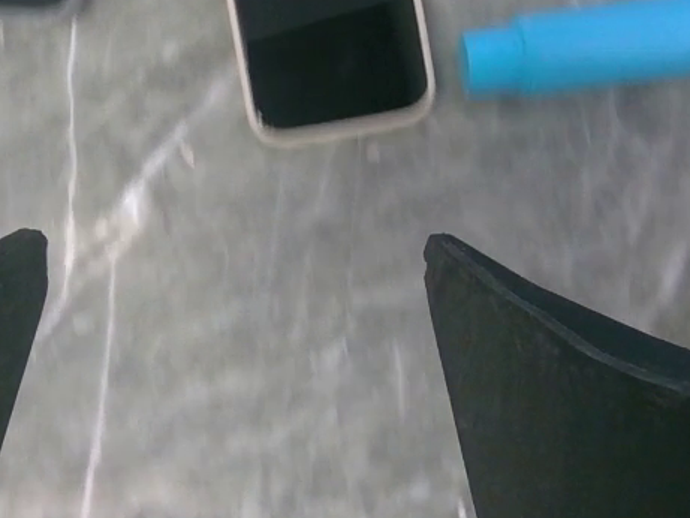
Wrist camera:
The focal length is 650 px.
Could you work out how far sideways the hand needs to shift to line up with the phone at pixel [327, 18]?
=> 3.3 cm right
How much does the wrist need to advance for the fingertips to be even with the phone at pixel [327, 18]?
=> 13.1 cm
